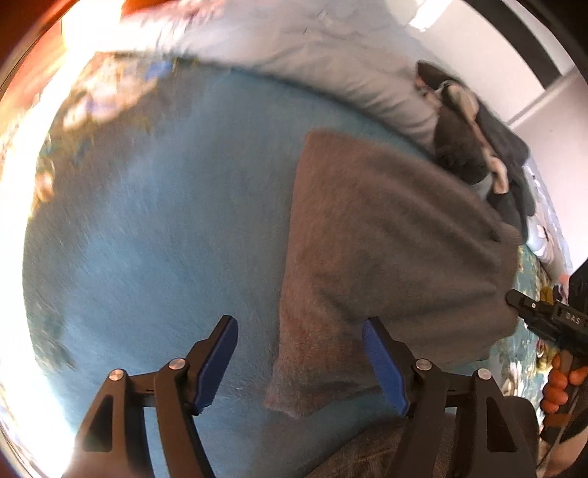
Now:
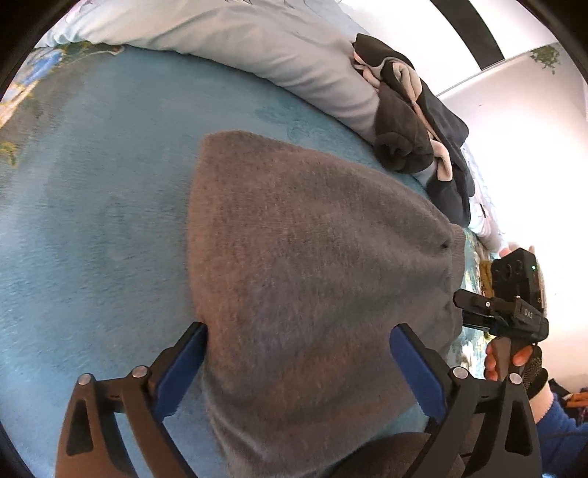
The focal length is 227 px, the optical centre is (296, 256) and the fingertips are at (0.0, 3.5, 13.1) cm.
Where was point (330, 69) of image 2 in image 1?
[396, 92]
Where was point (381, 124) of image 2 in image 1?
[440, 138]
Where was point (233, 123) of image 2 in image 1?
[326, 129]
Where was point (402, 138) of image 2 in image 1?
[458, 150]
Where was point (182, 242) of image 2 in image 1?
[288, 206]
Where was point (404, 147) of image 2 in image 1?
[460, 158]
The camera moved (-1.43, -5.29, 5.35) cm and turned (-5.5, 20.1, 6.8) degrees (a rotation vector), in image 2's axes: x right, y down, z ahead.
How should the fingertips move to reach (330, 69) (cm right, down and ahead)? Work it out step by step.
In image 1: (396, 92)
Lens distortion: too large to triangulate
Depth ≈ 19.7 cm
Right of the camera ≈ 4.0 cm
Down from the camera ≈ -22.0 cm
Offset = (right, down, depth) − fingertips = (4.0, -22.0, 19.7) − (0.0, 3.5, 13.1) = (4.0, -25.5, 6.6) cm
Between the fingers? no
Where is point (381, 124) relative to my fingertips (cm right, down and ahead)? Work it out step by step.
In image 1: (440, 138)
Lens distortion: too large to triangulate
Depth ≈ 23.9 cm
Right of the camera ≈ 10.9 cm
Down from the camera ≈ -16.9 cm
Offset = (right, down, depth) − fingertips = (10.9, -16.9, 23.9) − (0.0, 3.5, 13.1) = (10.9, -20.4, 10.8) cm
Between the fingers? no
